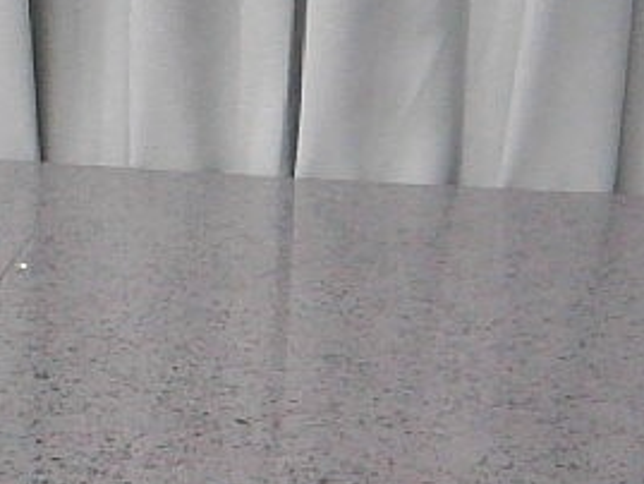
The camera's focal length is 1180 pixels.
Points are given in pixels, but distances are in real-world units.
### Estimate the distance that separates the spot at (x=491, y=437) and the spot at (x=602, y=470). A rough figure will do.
42 mm.

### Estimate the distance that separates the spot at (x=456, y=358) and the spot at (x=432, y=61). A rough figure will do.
346 mm.

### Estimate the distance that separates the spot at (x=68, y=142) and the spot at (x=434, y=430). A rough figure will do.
427 mm.

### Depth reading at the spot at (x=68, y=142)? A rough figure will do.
786 mm.

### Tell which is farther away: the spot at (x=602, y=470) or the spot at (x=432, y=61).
The spot at (x=432, y=61).

